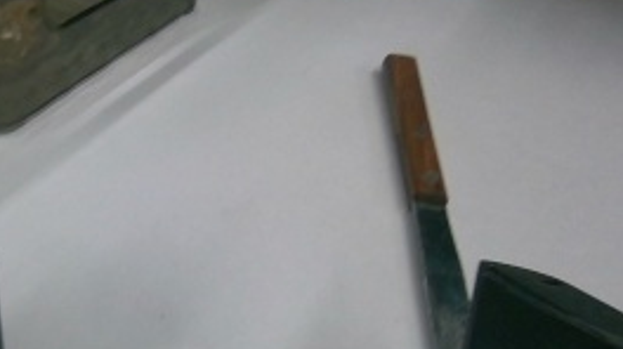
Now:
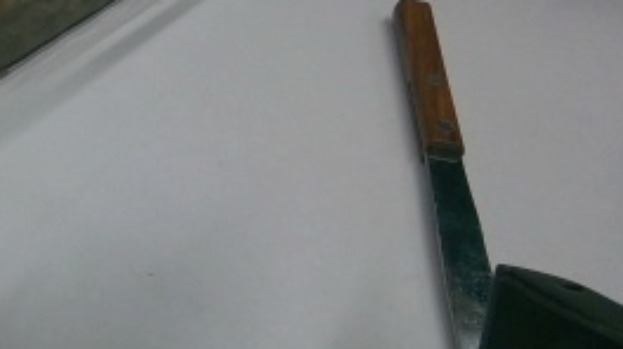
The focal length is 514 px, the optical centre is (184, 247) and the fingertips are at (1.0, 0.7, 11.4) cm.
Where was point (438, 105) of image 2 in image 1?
[423, 156]
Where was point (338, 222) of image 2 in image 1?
[333, 267]
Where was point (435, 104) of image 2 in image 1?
[420, 156]
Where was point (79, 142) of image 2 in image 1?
[93, 190]
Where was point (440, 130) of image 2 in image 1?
[425, 181]
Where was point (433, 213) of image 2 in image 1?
[420, 259]
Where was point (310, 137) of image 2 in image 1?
[305, 186]
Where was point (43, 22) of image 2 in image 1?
[58, 73]
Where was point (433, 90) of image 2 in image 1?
[418, 142]
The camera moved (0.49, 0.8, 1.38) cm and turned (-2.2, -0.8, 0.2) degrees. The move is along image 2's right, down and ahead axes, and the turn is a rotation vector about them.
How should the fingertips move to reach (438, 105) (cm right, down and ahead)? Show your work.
Same point in image 1: (423, 156)
Lens distortion: small
With the camera's turn undone = (423, 156) rotated by (2.2, 0.8, -0.2) degrees = (433, 134)
Parallax in y = 134 - 105 = 29 px
Pixels from centre = 134 - 247 = -113 px
Depth = (focal length × move down - pixels from centre × move ahead) / parallax = (514 × 0.8 - (-113) × 1.38) / 29 = (411.2 - (-155.94)) / 29 = 567.14 / 29 = 19.6 cm
Right of the camera = (x - centre x) × depth / focal length = (438 - 184) × 19.6 / 514 = 9.7 cm
Down from the camera = (y - centre y) × depth / focal length = (105 - 247) × 19.6 / 514 = -5.4 cm
From the fingertips = (right, down, depth) - fingertips = (9.7, -5.4, 19.6) - (1.0, 0.7, 11.4) = (8.7, -6.1, 8.2) cm
Would the fingertips close on that exact spot? no
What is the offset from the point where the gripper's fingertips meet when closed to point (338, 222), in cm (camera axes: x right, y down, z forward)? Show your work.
Same point in image 1: (333, 267)
Lens distortion: small
With the camera's turn undone = (333, 267) rotated by (2.2, 0.8, -0.2) degrees = (341, 247)
Parallax in y = 247 - 222 = 25 px
Pixels from centre = 247 - 247 = 0 px
Depth = (focal length × move down - pixels from centre × move ahead) / parallax = (514 × 0.8 - 0 × 1.38) / 25 = (411.2 - 0) / 25 = 411.2 / 25 = 16.4 cm
Right of the camera = (x - centre x) × depth / focal length = (338 - 184) × 16.4 / 514 = 4.9 cm
Down from the camera = (y - centre y) × depth / focal length = (222 - 247) × 16.4 / 514 = -0.8 cm
From the fingertips = (right, down, depth) - fingertips = (4.9, -0.8, 16.4) - (1.0, 0.7, 11.4) = (3.9, -1.5, 5.0) cm
Would the fingertips close on that exact spot? no
